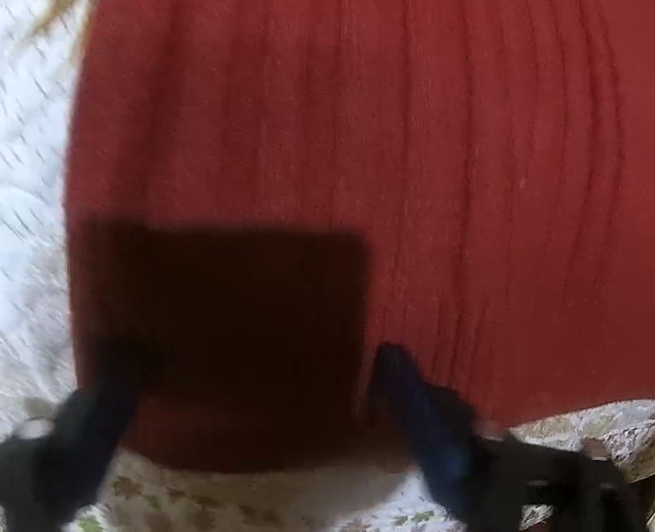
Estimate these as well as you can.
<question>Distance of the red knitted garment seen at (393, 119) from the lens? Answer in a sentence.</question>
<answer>The red knitted garment seen at (393, 119) sits 12.0 cm from the camera.</answer>
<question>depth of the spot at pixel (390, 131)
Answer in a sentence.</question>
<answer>The distance between the lens and the spot at pixel (390, 131) is 12.1 cm.</answer>
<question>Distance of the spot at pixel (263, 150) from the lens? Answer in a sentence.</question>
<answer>Relative to the camera, the spot at pixel (263, 150) sits at a depth of 11.1 cm.</answer>
